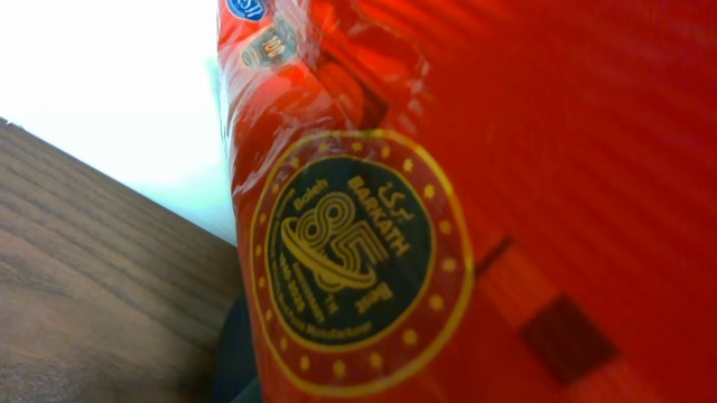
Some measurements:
The direct distance between the surface at 86,362 and the surface at 35,382 works out to 0.6 inches.
The camera depth at the surface at 82,193 is 7.3 inches.
In terms of distance to the camera, between the surface at 86,362 and the surface at 173,223 the larger belongs to the surface at 173,223.
The camera depth at the surface at 131,334 is 6.3 inches.
The z-distance from the camera to the surface at 210,320 is 7.2 inches.
Seen from the camera, the surface at 26,339 lies at a depth of 5.4 inches.
